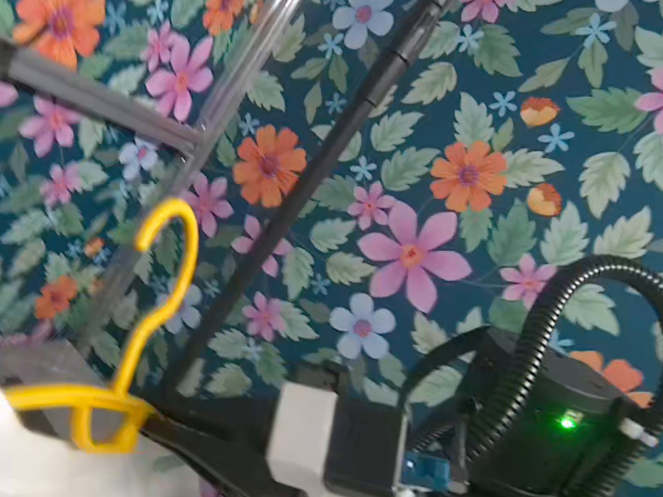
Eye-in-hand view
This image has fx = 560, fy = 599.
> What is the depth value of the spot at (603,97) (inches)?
Around 30.4 inches
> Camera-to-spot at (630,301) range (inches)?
Around 29.8 inches
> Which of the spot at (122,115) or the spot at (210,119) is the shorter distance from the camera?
The spot at (122,115)
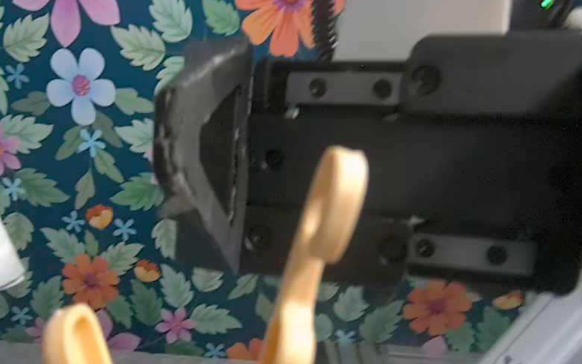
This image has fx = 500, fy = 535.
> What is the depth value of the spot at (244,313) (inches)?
Around 28.4 inches
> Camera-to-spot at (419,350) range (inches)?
Around 31.3 inches
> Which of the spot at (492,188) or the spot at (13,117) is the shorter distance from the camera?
The spot at (492,188)
